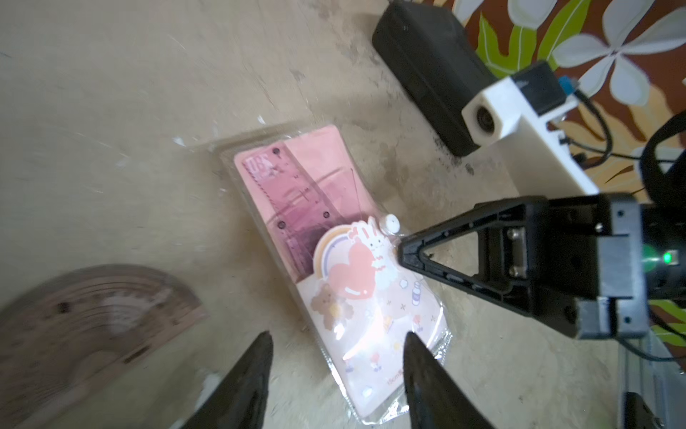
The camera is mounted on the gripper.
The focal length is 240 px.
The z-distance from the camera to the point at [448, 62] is 12.9 inches.
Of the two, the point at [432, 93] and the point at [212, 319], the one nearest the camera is the point at [212, 319].
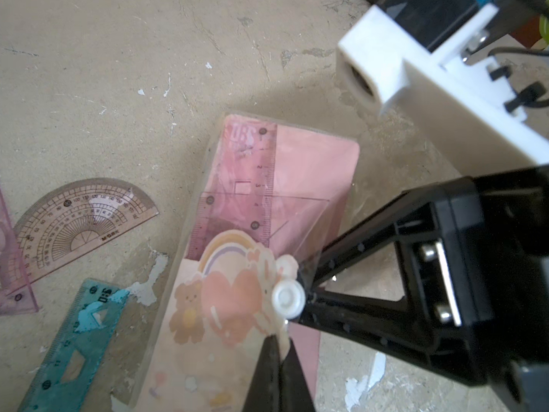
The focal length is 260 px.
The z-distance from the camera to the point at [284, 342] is 3.5 inches.
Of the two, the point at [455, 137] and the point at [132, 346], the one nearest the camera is the point at [455, 137].
